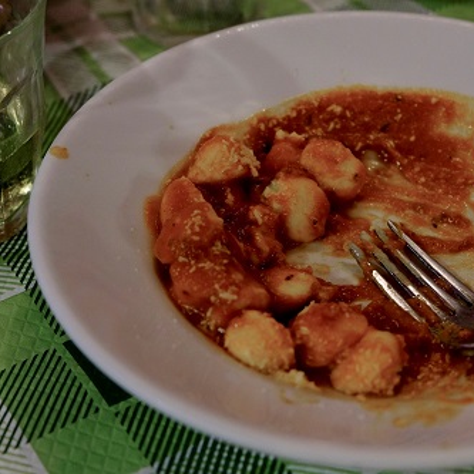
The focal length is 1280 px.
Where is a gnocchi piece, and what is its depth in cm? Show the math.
Position in the image: (215, 288)
Edges: (171, 278), (269, 301)
Apparent size = √((269 − 171)² + (301 − 278)²) = 101 px
Physical size ≈ 3.7 cm
Depth = focal length × physical size ÷ apparent size = 1280 × 3.7 ÷ 101 = 46.9 cm
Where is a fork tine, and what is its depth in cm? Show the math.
Position in the image: (403, 276)
Edges: (366, 234), (447, 319)
Apparent size = √((447 − 366)² + (319 − 234)²) = 117 px
Physical size ≈ 4.6 cm
Depth = focal length × physical size ÷ apparent size = 1280 × 4.6 ÷ 117 = 50.3 cm
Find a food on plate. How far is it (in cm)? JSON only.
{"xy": [320, 204], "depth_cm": 52.5}
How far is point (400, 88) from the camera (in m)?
0.568
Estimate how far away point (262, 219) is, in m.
0.514
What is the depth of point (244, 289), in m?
0.468
